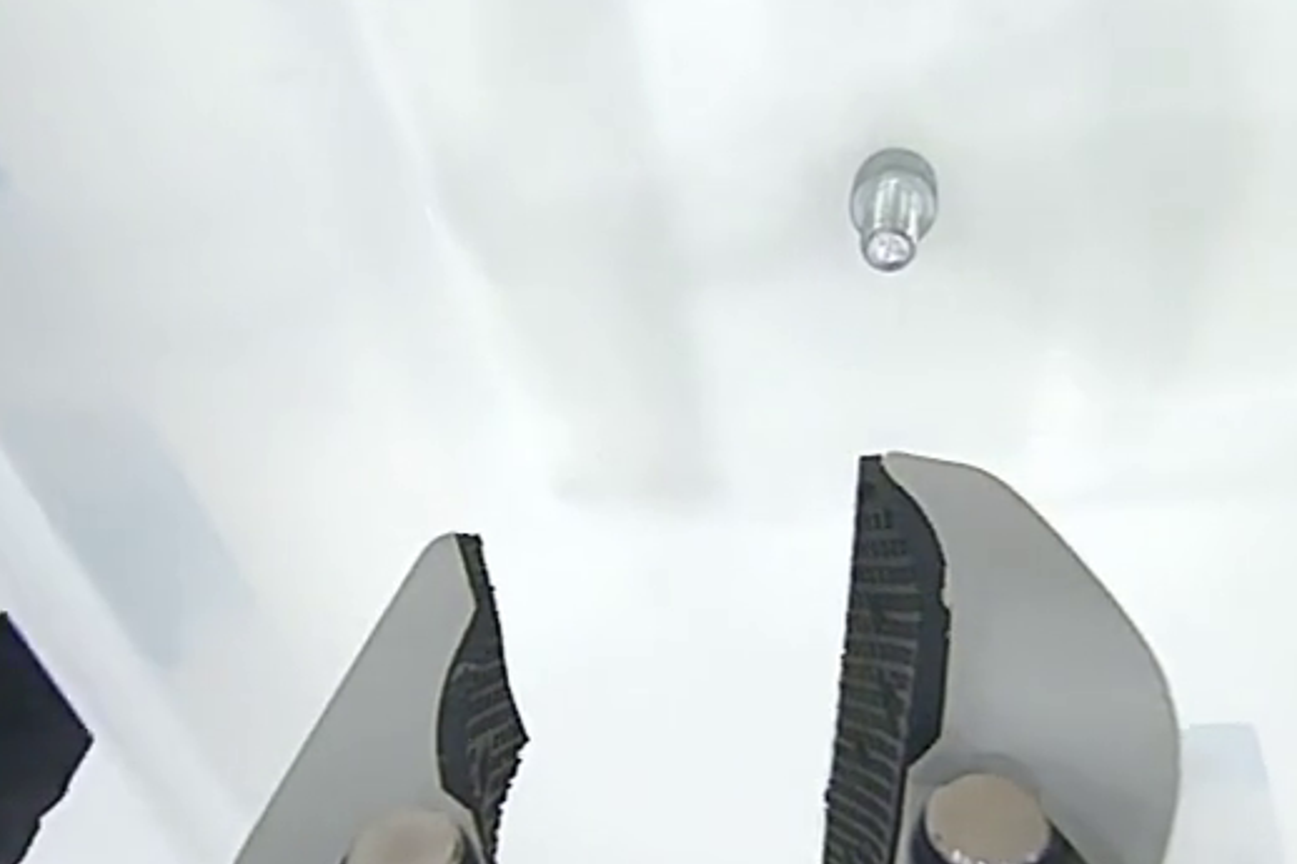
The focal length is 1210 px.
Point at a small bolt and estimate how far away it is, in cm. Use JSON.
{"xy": [890, 209], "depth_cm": 17.0}
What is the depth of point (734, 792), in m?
0.276
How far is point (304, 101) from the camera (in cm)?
18.0
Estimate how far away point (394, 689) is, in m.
0.104
